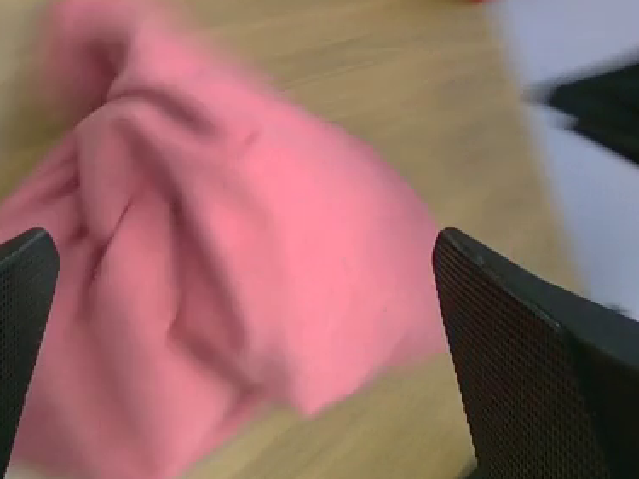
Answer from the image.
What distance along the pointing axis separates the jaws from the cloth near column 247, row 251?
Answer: About 96 mm along the axis.
